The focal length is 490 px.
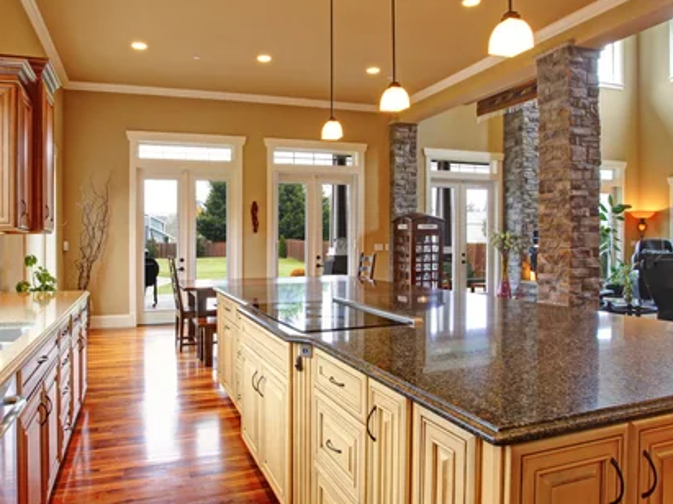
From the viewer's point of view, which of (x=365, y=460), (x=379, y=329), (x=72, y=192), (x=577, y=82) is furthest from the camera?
(x=72, y=192)

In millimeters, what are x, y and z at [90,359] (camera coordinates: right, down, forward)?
(-2505, 1093, 4815)

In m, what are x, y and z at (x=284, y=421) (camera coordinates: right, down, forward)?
(-0.23, 0.73, 2.15)

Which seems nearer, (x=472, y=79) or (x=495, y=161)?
(x=472, y=79)

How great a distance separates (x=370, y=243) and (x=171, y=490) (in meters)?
5.73

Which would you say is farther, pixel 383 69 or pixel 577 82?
pixel 383 69

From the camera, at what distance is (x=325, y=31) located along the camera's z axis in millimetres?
5026

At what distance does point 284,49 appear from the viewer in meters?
5.44

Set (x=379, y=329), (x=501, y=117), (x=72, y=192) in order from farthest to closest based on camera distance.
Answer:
(x=501, y=117)
(x=72, y=192)
(x=379, y=329)

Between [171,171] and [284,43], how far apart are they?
8.31 feet

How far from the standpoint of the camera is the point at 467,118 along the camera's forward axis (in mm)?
8674

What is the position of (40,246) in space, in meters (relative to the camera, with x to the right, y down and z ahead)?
(-3.22, -0.06, 5.05)

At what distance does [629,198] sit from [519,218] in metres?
3.30

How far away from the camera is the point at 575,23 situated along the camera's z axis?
4811 mm

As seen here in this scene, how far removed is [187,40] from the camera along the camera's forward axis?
5.02 m

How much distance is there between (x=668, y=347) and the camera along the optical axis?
1815 millimetres

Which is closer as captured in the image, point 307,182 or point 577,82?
point 577,82

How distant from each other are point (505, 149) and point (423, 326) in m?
7.56

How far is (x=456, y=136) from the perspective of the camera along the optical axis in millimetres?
8606

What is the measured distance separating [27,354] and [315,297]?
1.80 meters

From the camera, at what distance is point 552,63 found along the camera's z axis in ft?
16.6

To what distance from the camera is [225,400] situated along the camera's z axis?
3799mm

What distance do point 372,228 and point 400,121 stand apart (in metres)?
1.72
